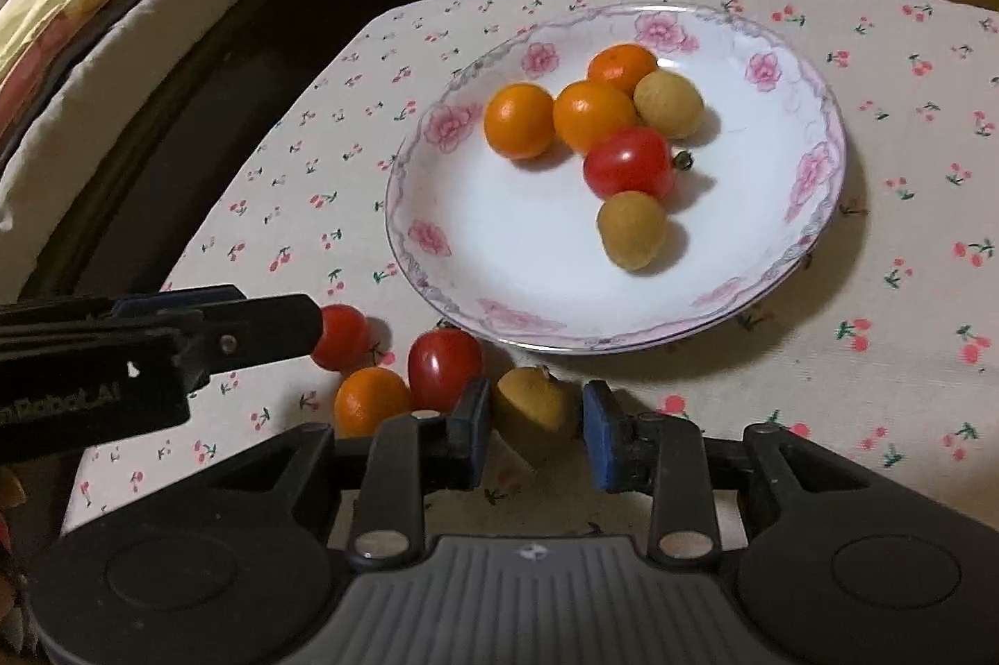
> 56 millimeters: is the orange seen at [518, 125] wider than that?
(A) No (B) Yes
A
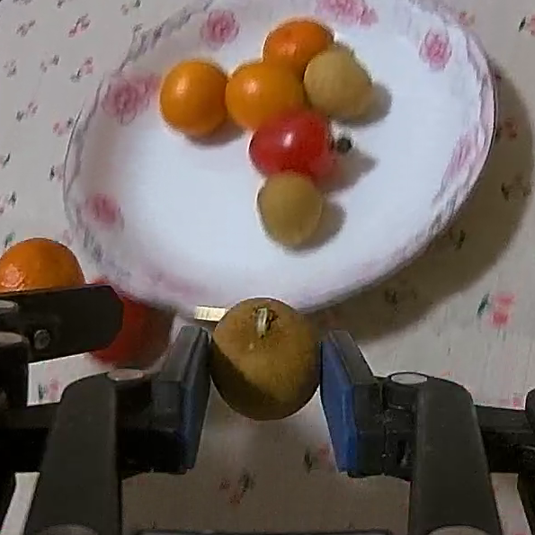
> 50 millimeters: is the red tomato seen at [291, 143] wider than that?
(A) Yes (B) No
B
